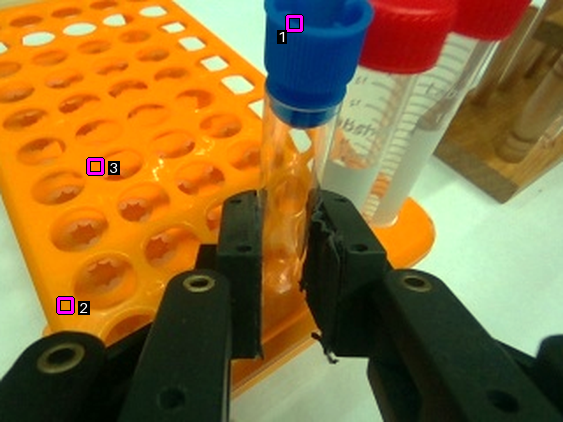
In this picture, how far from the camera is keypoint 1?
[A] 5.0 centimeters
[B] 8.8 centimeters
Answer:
A
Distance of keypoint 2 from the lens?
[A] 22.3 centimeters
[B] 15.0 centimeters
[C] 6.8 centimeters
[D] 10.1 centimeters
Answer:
D
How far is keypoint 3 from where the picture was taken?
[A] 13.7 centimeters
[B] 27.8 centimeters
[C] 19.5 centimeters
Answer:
A
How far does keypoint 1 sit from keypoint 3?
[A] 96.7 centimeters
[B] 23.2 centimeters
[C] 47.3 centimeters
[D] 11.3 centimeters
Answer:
D
